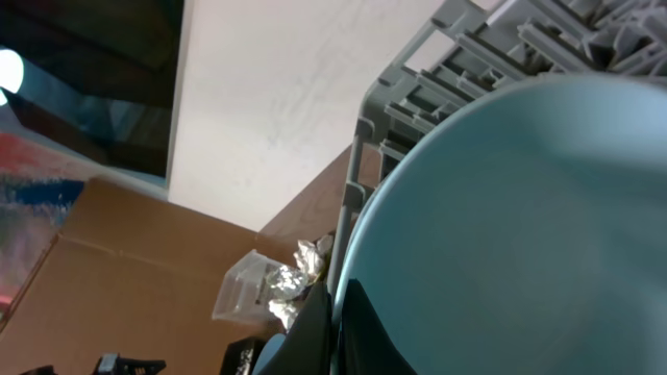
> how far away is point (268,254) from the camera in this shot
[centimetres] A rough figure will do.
About 103 centimetres
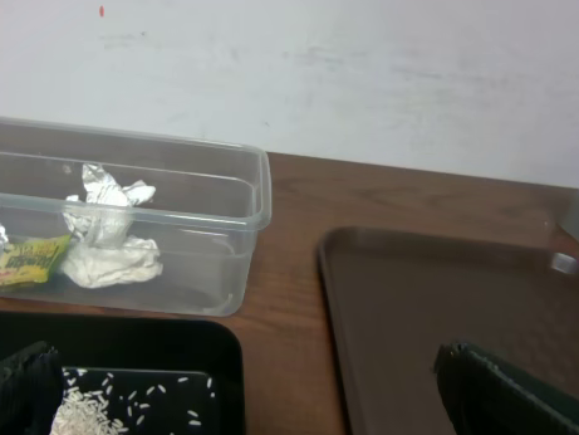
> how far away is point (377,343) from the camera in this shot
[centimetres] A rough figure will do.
About 33 centimetres
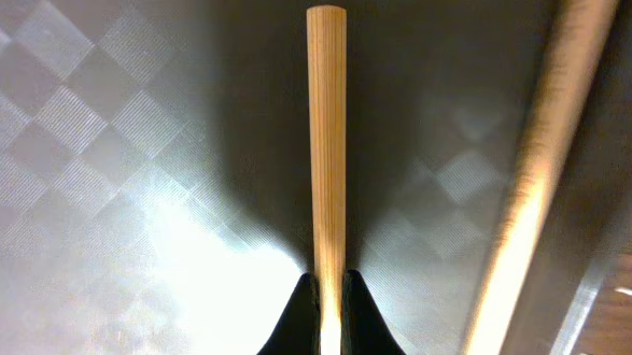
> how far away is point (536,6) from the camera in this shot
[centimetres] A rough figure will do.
About 8 centimetres
